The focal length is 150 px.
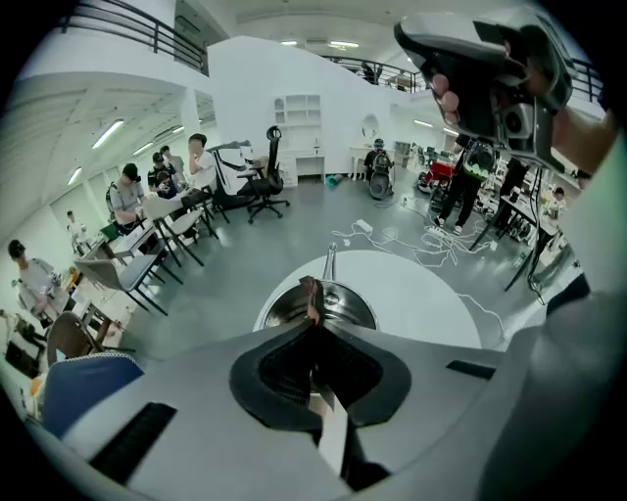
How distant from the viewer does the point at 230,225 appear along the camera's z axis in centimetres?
219.3

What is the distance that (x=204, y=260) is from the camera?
1.58 meters

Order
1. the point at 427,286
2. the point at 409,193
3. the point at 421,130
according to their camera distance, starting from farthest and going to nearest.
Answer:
1. the point at 421,130
2. the point at 409,193
3. the point at 427,286

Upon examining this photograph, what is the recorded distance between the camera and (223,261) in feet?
5.11

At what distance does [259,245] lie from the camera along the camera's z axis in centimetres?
175.2

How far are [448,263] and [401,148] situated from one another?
24.456ft

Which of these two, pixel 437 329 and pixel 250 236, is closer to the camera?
pixel 437 329

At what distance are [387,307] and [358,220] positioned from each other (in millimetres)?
1760

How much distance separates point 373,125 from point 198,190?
4221 millimetres

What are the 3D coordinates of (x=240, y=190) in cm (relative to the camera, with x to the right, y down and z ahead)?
(-108.1, -86.5, 196.1)

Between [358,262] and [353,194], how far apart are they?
8.577 ft

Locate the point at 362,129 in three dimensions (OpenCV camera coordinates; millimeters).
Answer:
(1243, -3090, 3123)

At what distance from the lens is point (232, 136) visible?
279.9 cm

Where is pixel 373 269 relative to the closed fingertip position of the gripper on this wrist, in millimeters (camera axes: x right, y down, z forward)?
(193, 16, 375)

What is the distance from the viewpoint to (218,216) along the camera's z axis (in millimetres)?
2504

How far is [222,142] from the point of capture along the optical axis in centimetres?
283.8

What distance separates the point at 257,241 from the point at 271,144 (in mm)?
1250

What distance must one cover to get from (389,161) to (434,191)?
1.11 m

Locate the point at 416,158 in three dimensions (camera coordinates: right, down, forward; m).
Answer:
(4.926, -4.420, 5.683)

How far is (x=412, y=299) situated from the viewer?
1.207 feet

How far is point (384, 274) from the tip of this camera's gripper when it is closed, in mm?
415

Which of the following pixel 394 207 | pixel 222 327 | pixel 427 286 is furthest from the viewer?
pixel 394 207

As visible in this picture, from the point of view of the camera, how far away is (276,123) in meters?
2.80

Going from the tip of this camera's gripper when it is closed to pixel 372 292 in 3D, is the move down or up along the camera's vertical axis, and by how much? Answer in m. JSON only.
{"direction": "down", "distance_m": 0.074}

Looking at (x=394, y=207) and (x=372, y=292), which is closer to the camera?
(x=372, y=292)

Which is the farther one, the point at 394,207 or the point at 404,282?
the point at 394,207

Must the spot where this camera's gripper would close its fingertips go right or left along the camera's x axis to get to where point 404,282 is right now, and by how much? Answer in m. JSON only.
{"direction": "right", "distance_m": 0.273}
